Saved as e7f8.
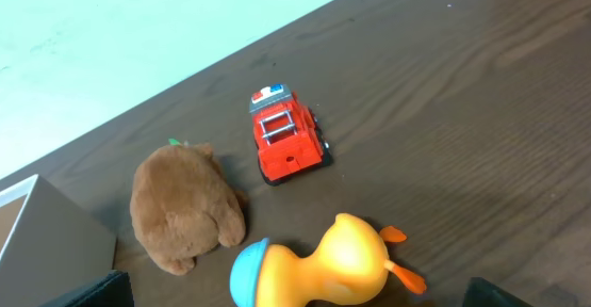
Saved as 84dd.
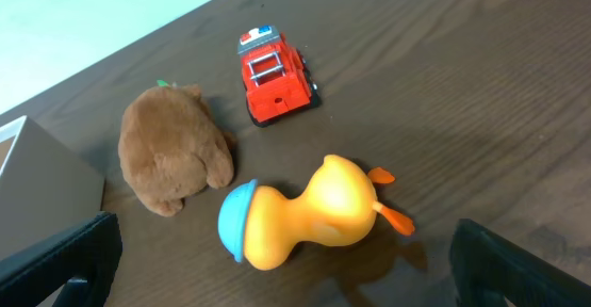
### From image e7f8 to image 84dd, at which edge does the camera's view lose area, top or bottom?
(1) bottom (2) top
2

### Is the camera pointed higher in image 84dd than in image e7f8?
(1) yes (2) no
2

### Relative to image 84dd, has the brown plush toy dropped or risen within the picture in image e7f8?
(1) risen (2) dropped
2

